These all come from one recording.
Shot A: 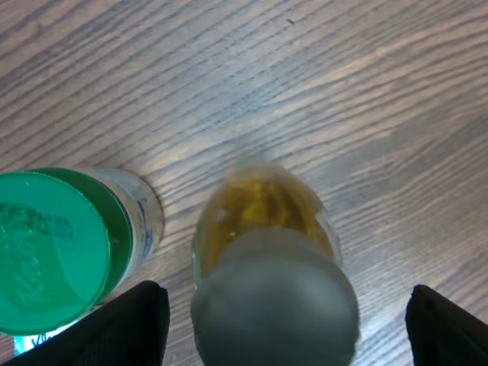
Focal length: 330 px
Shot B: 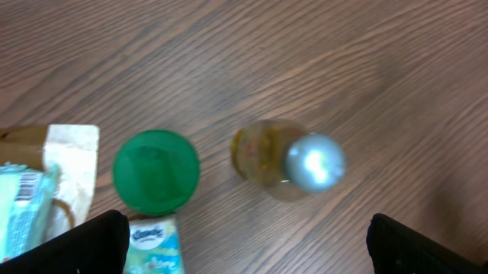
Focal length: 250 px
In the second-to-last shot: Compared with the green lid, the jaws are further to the right in the image.
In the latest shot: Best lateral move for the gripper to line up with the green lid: left.
